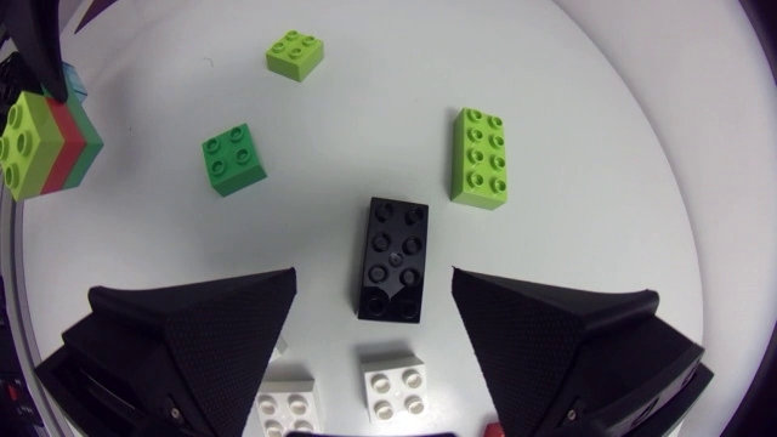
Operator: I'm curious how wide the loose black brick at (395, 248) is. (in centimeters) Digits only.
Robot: 3
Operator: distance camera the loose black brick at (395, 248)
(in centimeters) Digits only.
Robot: 14
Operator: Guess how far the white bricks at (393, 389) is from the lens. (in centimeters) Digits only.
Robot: 12
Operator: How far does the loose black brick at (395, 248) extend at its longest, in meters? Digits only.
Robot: 0.06
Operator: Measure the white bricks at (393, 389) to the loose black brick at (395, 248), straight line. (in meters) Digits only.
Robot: 0.07
